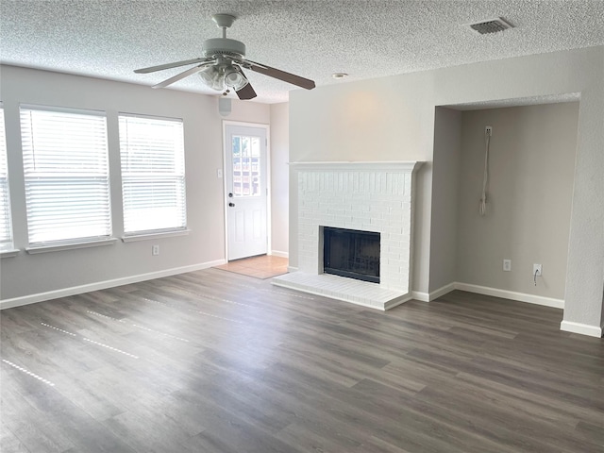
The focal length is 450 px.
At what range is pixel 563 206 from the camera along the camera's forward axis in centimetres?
442

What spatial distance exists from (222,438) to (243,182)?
4778mm

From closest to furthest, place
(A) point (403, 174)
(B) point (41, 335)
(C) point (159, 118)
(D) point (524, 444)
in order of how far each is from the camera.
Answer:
(D) point (524, 444) → (B) point (41, 335) → (A) point (403, 174) → (C) point (159, 118)

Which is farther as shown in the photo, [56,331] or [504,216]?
[504,216]

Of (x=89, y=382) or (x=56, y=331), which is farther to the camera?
(x=56, y=331)

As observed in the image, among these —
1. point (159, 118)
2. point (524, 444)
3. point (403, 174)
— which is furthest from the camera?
point (159, 118)

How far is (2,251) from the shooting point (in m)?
4.37

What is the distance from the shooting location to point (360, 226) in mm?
5016

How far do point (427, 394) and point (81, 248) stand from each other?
394cm

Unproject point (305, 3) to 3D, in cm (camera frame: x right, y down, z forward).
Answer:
(2, -132, 266)

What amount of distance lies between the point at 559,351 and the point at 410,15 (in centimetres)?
268

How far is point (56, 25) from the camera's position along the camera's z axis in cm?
309

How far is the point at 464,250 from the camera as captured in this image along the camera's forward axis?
5094 millimetres

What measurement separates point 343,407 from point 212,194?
4216 millimetres

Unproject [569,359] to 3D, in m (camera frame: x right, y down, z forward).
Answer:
(1.96, 0.97, 3.29)

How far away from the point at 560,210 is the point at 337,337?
2.60m

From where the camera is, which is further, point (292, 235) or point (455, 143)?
point (292, 235)

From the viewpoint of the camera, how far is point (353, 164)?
16.1 feet

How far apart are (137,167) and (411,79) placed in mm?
3283

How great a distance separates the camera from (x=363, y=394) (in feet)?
9.11

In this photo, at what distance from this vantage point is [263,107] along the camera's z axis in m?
6.84

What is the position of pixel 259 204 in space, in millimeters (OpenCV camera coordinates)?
(-669, -346, 7016)

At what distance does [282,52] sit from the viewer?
3.76 m
